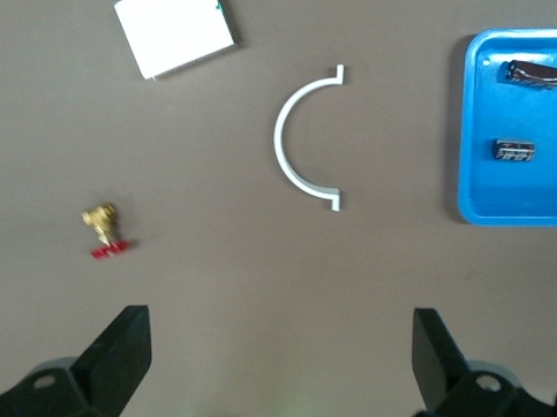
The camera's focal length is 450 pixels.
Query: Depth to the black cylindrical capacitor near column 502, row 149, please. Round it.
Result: 24 in.
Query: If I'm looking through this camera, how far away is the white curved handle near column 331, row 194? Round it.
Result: 25 in.
